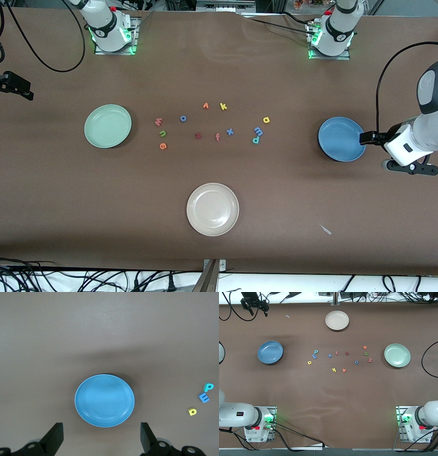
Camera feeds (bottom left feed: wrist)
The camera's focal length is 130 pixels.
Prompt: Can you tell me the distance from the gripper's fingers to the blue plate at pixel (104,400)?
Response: Close to 29.4 cm.

